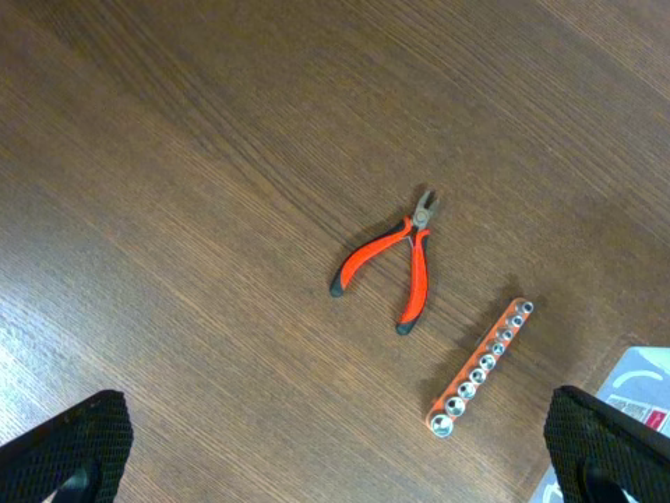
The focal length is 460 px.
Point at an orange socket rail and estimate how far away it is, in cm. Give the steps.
Pixel: (450, 405)
Opposite edges: (433, 432), (522, 300)
Size in pixels = sqrt((522 - 433)**2 + (432 - 300)**2) = 159 px
Physical size ~ 11.9 cm
Distance from the camera = focal length * physical size / size in pixels = 460 * 11.9 / 159 = 34.4 cm
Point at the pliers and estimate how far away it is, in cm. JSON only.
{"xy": [411, 229], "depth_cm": 35.1}
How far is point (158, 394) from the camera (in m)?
0.336
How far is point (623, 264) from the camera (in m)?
0.362
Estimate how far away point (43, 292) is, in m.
0.340
